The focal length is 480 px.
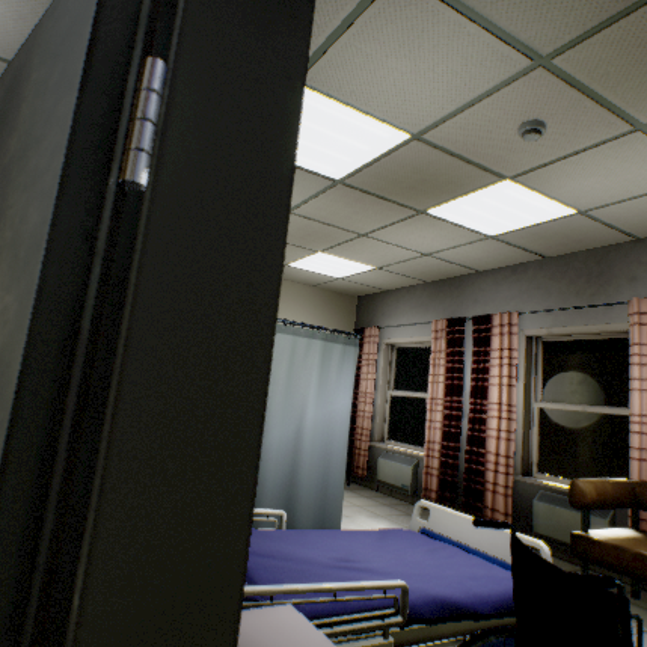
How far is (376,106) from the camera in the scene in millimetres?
3144

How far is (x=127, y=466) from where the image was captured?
57 centimetres

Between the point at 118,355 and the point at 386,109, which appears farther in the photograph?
the point at 386,109

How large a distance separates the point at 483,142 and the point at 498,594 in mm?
2822

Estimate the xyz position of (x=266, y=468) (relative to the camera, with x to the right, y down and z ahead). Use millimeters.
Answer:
(-402, 995, 3356)

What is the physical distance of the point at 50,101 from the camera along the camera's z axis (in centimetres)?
73

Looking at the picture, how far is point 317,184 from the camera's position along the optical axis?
4416mm

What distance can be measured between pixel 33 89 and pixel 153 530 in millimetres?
773

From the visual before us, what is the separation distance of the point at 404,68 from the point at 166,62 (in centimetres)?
244

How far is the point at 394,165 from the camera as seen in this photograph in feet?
12.8

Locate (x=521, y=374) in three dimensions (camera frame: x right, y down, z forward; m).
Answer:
(2.35, 0.60, 5.88)

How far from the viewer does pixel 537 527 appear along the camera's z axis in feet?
17.4

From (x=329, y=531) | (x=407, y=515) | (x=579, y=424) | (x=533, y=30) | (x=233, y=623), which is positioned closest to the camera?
(x=233, y=623)

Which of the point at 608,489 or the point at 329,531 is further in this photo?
the point at 608,489

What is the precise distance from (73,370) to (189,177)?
30 centimetres

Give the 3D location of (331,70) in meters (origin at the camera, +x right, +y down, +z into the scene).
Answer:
(0.04, -1.51, 2.83)

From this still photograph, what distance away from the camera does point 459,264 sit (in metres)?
6.50

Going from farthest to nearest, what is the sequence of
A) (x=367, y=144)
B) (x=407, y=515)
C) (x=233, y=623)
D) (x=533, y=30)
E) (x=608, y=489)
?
(x=407, y=515), (x=608, y=489), (x=367, y=144), (x=533, y=30), (x=233, y=623)

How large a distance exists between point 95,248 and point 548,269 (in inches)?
236

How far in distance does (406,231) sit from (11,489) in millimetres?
5157

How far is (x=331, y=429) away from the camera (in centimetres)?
367

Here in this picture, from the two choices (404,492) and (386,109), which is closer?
(386,109)

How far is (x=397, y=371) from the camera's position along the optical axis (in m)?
8.10
